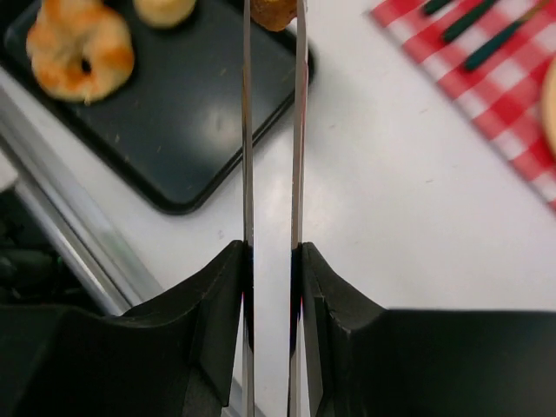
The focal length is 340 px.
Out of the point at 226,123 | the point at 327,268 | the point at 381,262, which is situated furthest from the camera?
the point at 226,123

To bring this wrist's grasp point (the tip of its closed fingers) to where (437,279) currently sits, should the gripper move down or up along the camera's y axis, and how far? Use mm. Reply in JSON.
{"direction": "down", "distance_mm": 56}

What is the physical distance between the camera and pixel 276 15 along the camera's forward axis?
0.629 feet

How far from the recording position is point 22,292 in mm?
308

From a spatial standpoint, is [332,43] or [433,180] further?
[332,43]

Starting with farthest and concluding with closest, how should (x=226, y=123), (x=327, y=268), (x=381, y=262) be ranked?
(x=226, y=123) > (x=381, y=262) > (x=327, y=268)

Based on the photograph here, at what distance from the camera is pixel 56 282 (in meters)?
0.35

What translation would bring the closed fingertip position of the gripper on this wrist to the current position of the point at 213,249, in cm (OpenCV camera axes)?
(-7.1, 2.7, 21.2)

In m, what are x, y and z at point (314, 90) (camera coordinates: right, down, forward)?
(0.031, -0.128, 0.378)

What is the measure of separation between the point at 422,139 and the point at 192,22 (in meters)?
0.29

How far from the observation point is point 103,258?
14.54 inches

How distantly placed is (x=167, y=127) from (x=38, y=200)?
0.530 ft

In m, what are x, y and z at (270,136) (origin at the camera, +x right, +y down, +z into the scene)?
(-0.017, -0.076, 0.374)

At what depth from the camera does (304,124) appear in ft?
1.22

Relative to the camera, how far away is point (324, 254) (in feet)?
1.17

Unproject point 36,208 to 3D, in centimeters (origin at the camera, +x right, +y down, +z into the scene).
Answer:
(-27.2, 0.2, 36.8)

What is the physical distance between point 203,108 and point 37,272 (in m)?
0.23

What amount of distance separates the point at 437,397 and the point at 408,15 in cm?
43.2

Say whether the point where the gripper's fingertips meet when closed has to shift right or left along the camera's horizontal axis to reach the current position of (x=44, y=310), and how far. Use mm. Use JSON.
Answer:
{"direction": "left", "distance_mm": 19}

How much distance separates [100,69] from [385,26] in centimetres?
31.5

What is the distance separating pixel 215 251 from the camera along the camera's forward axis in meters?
0.36

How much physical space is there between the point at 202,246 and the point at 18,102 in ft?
0.92

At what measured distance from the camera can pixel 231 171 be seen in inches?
13.97

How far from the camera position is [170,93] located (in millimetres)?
385

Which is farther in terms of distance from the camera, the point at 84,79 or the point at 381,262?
the point at 84,79

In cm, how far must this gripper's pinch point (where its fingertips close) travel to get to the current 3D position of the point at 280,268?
21.1

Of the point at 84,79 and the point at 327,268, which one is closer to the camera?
the point at 327,268
